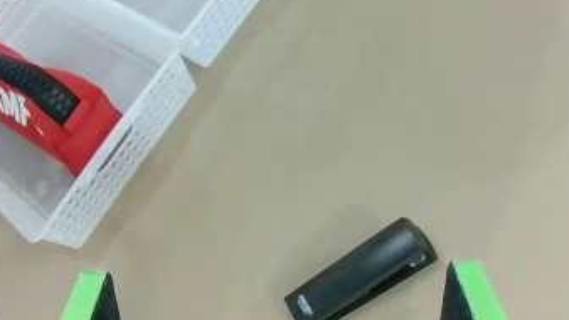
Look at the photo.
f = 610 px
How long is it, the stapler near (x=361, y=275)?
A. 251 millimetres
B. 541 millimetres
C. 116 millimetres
C
